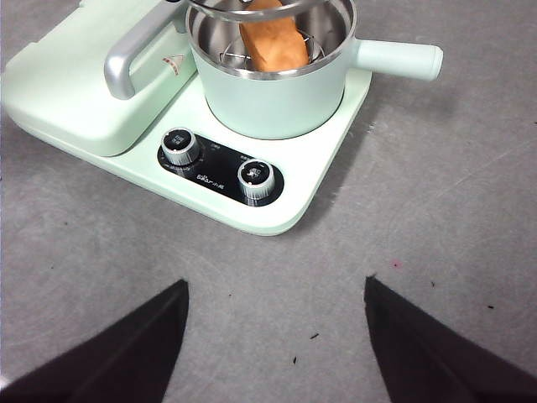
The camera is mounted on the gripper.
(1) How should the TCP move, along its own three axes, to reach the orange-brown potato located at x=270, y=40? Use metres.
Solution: Left by 0.005 m, then up by 0.083 m, then forward by 0.269 m.
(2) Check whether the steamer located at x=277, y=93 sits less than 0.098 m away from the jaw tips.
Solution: No.
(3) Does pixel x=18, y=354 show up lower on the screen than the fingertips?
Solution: Yes.
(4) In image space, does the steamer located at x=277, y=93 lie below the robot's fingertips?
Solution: No.
